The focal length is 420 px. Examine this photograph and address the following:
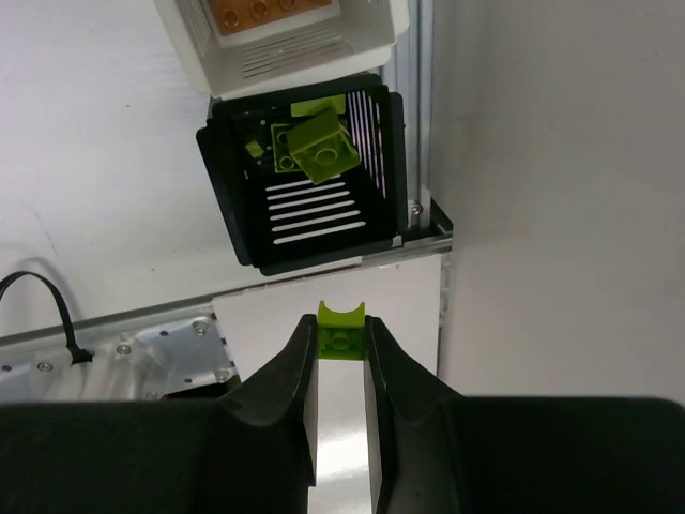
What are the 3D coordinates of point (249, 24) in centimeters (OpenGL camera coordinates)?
(-5.5, 13.1, -23.1)

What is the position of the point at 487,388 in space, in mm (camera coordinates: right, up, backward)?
(119, -109, -364)

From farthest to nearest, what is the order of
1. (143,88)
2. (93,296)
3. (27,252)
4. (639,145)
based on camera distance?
1. (93,296)
2. (27,252)
3. (143,88)
4. (639,145)

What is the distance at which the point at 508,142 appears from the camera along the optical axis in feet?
0.826

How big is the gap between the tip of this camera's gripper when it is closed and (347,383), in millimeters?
305

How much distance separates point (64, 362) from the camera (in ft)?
1.024

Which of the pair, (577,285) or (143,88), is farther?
(143,88)

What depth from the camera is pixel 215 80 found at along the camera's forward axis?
0.169 m

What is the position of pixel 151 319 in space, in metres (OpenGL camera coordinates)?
(-0.159, -0.046, -0.336)

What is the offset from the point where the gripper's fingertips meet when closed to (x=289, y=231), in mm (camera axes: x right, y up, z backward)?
(-30, 38, -82)

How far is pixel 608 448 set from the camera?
3.2cm

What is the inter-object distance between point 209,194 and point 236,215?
11.5 centimetres

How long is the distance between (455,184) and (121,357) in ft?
0.939

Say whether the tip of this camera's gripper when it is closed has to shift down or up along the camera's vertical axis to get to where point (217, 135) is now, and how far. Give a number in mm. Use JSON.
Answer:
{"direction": "up", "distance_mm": 73}

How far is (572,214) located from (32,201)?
12.61 inches

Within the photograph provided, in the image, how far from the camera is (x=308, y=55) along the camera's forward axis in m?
0.183

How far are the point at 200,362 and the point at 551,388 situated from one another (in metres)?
0.256

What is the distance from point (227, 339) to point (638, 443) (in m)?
0.359

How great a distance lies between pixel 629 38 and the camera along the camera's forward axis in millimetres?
161

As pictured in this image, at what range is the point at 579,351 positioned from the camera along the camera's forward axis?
22.8 cm

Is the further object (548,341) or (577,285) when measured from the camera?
(548,341)

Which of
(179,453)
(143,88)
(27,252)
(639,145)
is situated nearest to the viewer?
(179,453)

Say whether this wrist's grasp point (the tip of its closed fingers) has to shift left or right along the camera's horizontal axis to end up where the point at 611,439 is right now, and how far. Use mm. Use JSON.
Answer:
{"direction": "right", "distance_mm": 23}

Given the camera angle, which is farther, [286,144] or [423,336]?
[423,336]

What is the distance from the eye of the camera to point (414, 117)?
305 millimetres

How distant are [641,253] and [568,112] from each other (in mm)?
73

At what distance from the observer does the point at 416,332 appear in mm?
414
